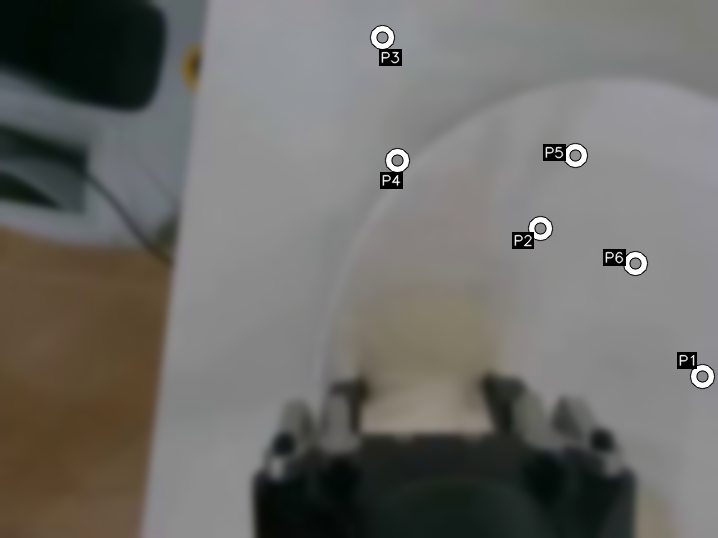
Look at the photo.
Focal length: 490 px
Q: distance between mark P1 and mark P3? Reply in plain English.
Around 10 inches.

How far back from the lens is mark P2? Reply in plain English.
10 inches or so.

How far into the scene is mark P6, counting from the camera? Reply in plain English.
Around 10 inches.

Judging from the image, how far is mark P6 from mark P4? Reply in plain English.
Estimated: 6 inches.

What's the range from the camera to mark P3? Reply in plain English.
Mark P3 sits about 10 inches away.

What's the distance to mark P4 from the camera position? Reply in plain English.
Estimated at 10 inches.

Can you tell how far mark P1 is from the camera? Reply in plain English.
Depth: 10 inches.

